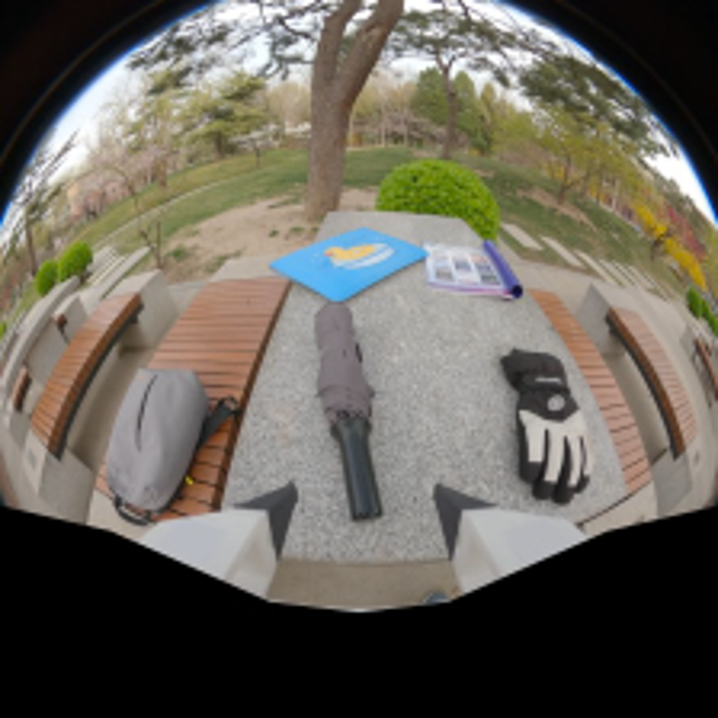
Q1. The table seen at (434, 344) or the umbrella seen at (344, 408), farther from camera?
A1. The table is farther.

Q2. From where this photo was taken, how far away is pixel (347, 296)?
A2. Somewhere near 55 centimetres.

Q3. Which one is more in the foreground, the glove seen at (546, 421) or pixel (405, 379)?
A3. The glove seen at (546, 421).

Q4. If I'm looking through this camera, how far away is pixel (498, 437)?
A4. Maybe 33 centimetres.

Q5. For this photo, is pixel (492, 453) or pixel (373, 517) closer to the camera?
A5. Looks like pixel (373, 517).

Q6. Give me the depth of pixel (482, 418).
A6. It's roughly 36 centimetres from the lens.

